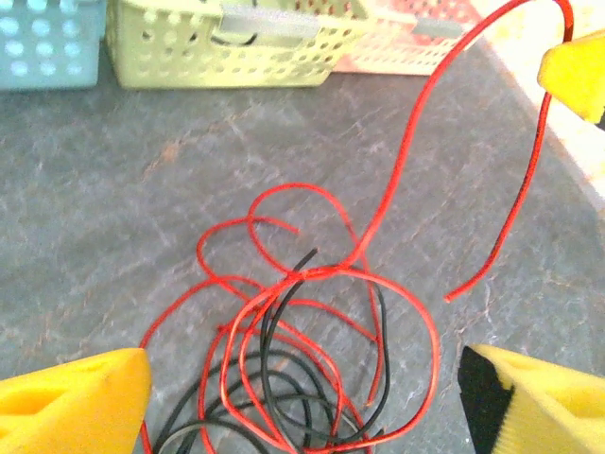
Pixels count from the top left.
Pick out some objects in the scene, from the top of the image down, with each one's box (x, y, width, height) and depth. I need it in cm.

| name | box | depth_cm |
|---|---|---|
| blue plastic basket | [0, 0, 106, 90] | 21.6 |
| green plastic basket | [106, 0, 266, 89] | 24.4 |
| pink plastic basket | [335, 0, 145, 75] | 37.7 |
| black cable | [153, 392, 231, 62] | 19.8 |
| black cable | [154, 417, 115, 37] | 19.8 |

